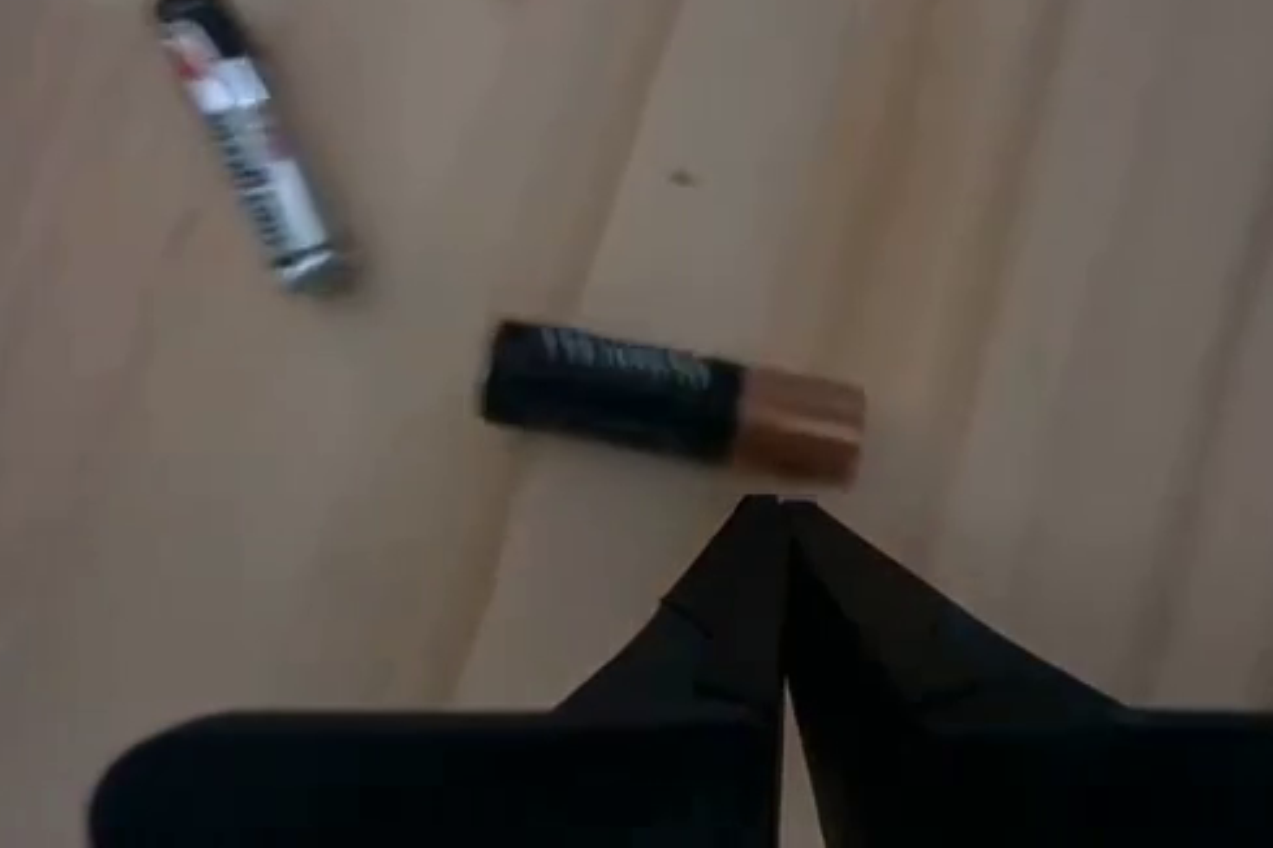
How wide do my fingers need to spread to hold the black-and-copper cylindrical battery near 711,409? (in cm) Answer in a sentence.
It's about 1.3 centimetres across.
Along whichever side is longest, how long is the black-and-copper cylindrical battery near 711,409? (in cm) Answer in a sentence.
It's about 4.8 centimetres long.
